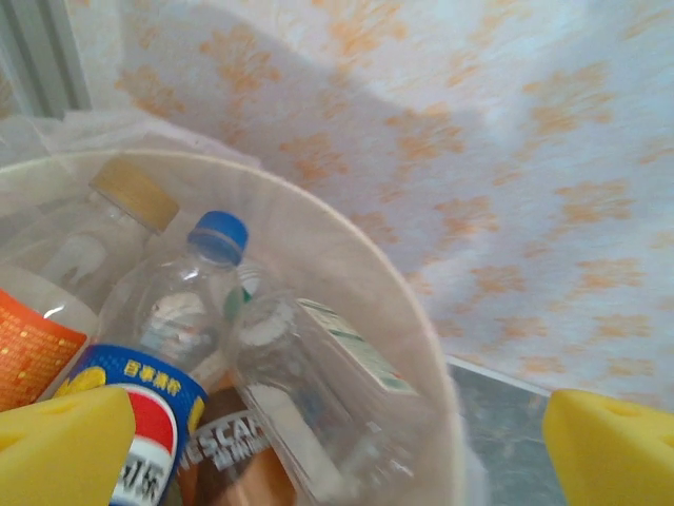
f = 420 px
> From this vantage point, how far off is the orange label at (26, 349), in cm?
About 17.1 cm.
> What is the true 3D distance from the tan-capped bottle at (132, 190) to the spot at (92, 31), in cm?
About 17.3 cm.
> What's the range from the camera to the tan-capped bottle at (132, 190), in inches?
About 8.4 in.
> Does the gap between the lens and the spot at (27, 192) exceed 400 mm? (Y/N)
N.
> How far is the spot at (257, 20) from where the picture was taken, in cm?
About 26.7 cm.
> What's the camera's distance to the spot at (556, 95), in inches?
About 10.2 in.
